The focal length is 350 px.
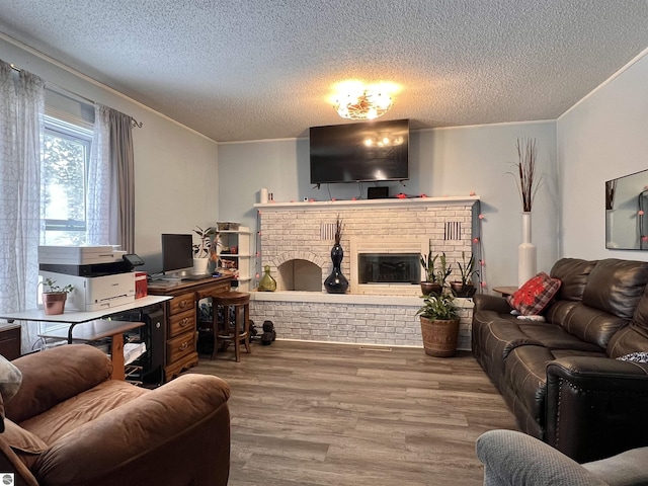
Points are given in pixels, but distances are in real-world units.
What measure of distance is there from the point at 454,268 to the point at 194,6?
350 cm

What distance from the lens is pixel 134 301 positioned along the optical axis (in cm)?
255

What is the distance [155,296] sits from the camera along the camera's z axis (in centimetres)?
286

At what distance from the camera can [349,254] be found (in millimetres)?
4352

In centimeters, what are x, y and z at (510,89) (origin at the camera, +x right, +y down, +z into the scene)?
(164, -135, 310)

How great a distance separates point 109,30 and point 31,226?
4.38 ft

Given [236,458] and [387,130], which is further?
[387,130]

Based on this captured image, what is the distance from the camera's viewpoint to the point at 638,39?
7.57ft

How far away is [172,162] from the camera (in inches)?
152

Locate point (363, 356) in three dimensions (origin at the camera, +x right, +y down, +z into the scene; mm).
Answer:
(409, 1165, 3600)

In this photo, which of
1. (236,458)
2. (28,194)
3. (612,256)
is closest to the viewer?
(236,458)

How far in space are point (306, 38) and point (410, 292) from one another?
2.95 m

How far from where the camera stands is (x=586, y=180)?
334cm

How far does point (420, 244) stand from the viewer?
4184 millimetres

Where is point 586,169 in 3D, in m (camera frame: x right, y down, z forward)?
(2.49, -0.70, 3.33)

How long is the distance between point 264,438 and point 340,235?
2643 mm

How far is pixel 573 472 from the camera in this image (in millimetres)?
841

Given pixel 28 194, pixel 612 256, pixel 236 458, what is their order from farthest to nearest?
pixel 612 256
pixel 28 194
pixel 236 458

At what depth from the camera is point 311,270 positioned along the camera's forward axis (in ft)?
15.6

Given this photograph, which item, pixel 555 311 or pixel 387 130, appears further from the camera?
pixel 387 130

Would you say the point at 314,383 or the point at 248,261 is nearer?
the point at 314,383

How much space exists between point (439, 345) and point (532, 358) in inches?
60.5

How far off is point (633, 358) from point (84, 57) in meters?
3.75
